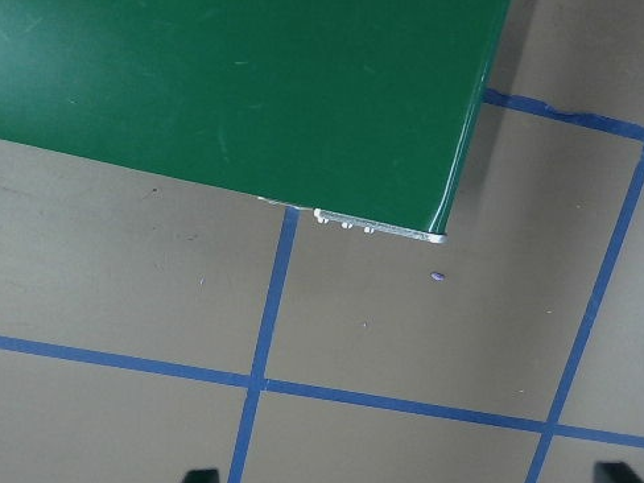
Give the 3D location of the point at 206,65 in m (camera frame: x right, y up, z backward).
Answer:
(-0.061, 0.093, -0.328)

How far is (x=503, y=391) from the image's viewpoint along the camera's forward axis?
468 millimetres

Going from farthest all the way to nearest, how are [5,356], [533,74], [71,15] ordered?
[5,356]
[533,74]
[71,15]

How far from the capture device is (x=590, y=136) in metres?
0.418

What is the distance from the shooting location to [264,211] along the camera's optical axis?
1.383 ft

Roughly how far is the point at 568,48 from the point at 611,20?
0.034 metres

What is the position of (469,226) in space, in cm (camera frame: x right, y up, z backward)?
(10.5, 1.1, -43.1)

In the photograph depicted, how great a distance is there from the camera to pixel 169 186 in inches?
16.30

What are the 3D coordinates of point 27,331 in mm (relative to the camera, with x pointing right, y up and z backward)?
(-205, -63, -437)

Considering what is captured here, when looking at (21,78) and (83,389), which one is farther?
(83,389)

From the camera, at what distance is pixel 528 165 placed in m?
0.421

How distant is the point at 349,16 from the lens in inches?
12.76

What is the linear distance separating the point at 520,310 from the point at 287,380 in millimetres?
183

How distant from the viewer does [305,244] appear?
0.429 metres

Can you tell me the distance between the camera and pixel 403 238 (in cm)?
43.1

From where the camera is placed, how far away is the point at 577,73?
0.405 meters

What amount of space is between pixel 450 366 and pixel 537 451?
0.111m

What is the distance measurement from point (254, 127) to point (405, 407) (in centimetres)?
25.3

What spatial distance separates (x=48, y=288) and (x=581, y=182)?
1.245 feet

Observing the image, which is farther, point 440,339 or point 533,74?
point 440,339

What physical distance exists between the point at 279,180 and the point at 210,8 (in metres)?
0.095

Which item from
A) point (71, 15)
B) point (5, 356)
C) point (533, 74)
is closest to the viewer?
point (71, 15)
